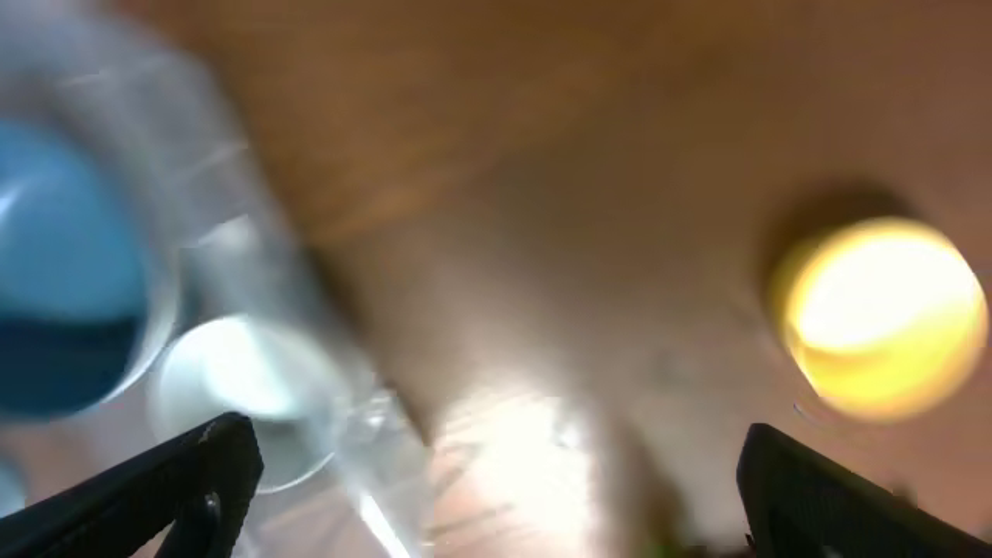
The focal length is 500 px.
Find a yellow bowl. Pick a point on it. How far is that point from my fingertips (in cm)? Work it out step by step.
Where the fingertips would meet: pixel (490, 461), depth ≈ 9.5 cm
Yellow bowl: pixel (879, 309), depth ≈ 36.2 cm
Forward = object depth − fingertip depth = 36.2 − 9.5 = 26.7 cm
Right of the fingertips ≈ 28.2 cm
Down from the fingertips ≈ -1.1 cm
Straight-line distance = √(forward² + right² + down²) = √(26.7² + 28.2² + (-1.1)²) = 38.9 cm
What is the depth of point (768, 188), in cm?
34.7
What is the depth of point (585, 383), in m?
0.380
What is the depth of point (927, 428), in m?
0.383
